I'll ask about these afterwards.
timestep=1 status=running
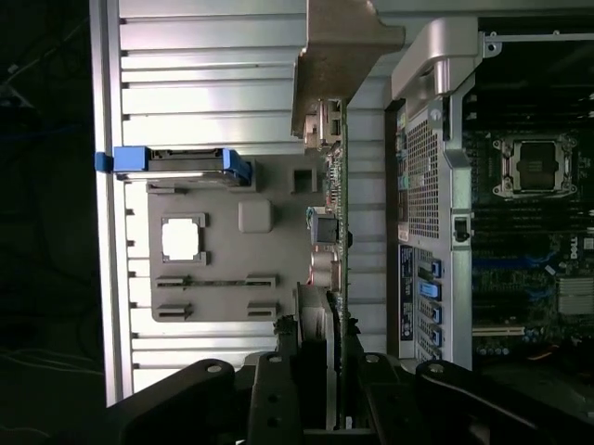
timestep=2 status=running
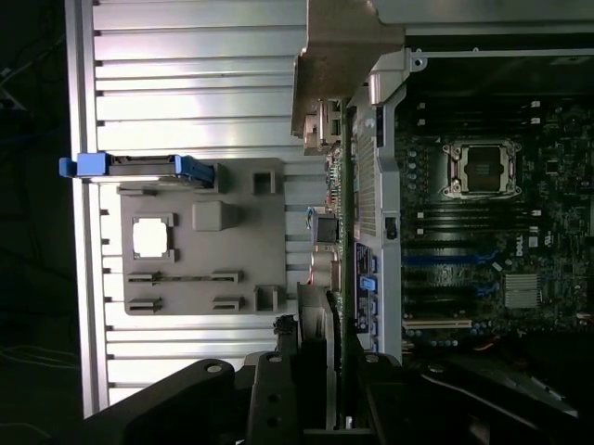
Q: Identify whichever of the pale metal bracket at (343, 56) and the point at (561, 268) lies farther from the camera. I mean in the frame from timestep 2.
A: The point at (561, 268).
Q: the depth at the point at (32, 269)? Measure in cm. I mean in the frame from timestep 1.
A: Approx. 130.8 cm.
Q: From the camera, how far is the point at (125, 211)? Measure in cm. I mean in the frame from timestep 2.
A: Approx. 48.7 cm.
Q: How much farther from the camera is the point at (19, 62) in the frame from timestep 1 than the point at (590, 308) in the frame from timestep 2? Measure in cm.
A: 81.5 cm.
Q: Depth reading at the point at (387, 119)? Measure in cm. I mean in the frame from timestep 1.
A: Approx. 44.0 cm.
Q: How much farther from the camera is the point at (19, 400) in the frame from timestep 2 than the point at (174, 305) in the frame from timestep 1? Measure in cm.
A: 93.2 cm.
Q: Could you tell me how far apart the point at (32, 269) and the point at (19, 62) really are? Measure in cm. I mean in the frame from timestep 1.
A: Approx. 74.3 cm.
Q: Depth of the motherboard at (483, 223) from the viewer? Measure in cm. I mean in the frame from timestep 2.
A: Approx. 47.0 cm.
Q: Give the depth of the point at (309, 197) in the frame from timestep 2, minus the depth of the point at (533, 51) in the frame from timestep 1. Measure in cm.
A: 17.8 cm.
